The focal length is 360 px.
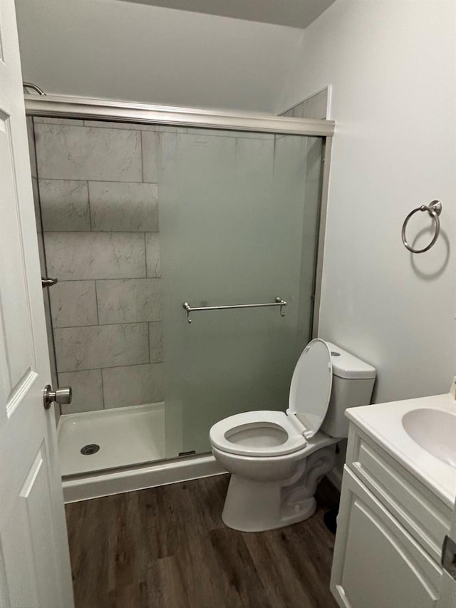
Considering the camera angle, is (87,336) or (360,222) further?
(87,336)

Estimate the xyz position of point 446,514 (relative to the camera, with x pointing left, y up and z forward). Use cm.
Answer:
(-51, -49, 84)

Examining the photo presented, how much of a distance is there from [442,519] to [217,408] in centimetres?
141

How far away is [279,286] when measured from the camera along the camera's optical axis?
2082mm

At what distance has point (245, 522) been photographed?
67.9 inches

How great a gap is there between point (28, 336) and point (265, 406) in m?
1.64

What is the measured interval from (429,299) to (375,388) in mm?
513

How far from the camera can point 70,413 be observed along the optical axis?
2.60m

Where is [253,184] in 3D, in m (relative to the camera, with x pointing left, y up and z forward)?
(-0.13, 0.63, 1.90)

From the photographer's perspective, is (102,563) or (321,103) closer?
(102,563)

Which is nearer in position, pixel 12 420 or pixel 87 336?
pixel 12 420

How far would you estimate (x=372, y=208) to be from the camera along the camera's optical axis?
1.62 meters

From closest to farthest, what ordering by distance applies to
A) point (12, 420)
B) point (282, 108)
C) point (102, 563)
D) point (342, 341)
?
point (12, 420)
point (102, 563)
point (342, 341)
point (282, 108)

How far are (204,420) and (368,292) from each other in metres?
1.17

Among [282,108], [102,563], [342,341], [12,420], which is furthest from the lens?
[282,108]

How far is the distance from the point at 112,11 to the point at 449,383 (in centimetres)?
225

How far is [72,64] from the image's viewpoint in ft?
6.44

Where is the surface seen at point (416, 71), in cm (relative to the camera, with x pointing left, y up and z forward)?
(-70, 86, 134)

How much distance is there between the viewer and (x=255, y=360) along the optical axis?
7.01ft

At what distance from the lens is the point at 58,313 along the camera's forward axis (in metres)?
2.47

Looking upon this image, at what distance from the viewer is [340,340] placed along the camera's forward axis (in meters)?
1.92

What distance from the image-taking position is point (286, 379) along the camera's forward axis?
221cm

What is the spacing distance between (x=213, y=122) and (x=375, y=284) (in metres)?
1.07
